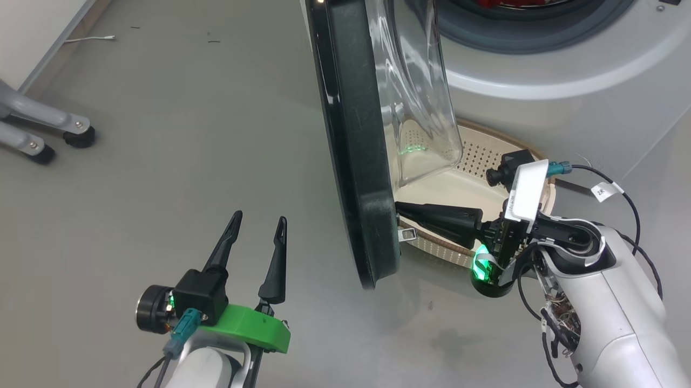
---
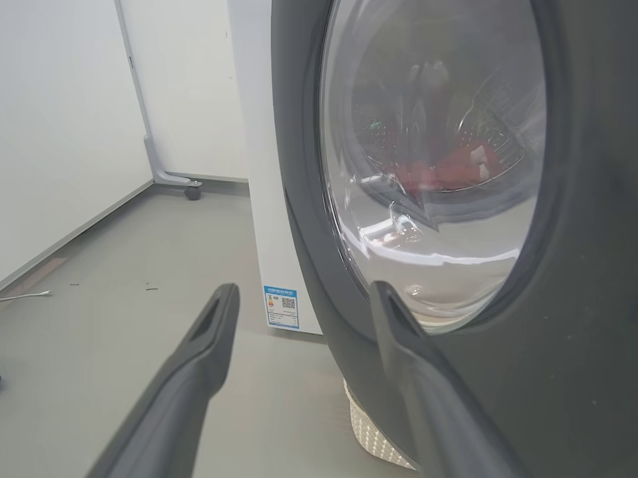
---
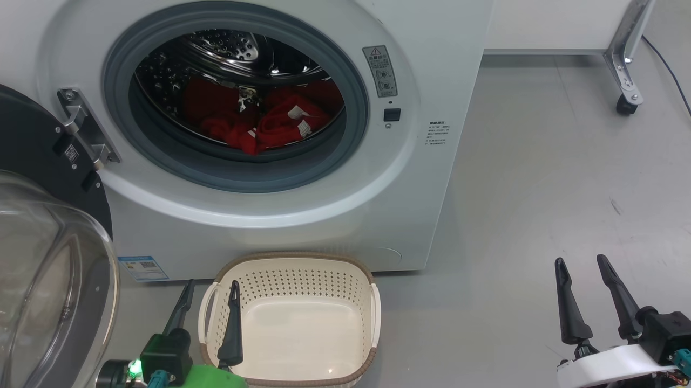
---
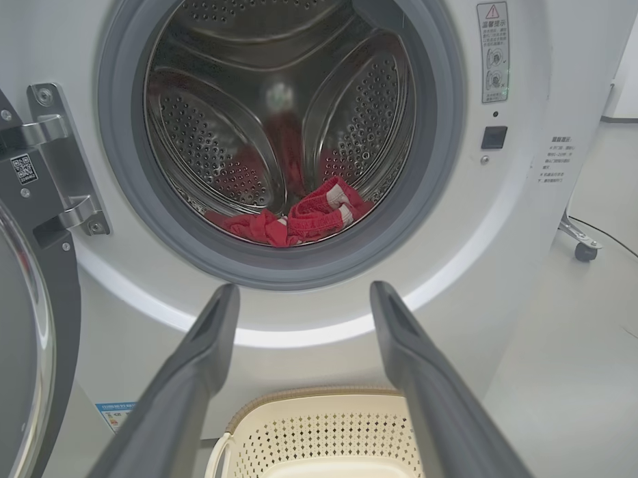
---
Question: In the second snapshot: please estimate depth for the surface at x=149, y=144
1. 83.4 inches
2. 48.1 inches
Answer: 2.

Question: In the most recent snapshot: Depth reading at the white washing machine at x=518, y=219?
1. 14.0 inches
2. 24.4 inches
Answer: 1.

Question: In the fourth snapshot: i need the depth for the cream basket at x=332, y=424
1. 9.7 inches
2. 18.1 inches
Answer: 2.

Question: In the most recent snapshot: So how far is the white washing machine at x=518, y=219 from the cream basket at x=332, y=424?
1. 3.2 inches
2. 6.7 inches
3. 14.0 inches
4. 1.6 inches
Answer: 3.

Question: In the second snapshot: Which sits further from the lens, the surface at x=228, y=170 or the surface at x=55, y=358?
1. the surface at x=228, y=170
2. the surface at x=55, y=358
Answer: 1.

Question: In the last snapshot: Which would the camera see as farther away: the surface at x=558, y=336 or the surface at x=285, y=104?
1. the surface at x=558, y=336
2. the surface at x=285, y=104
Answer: 1.

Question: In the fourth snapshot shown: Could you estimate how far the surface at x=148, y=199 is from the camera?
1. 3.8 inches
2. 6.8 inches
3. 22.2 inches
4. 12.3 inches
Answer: 4.

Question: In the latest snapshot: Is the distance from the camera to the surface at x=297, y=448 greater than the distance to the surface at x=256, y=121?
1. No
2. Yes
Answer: 1.

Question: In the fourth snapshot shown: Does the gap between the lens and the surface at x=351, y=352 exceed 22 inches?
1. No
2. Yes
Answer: 1.

